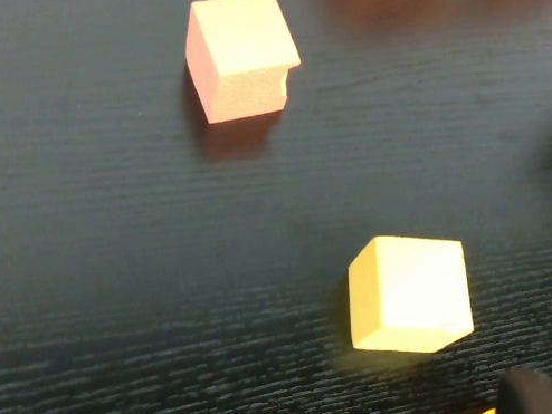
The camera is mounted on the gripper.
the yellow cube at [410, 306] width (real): 49 mm
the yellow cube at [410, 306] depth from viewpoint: 254 mm
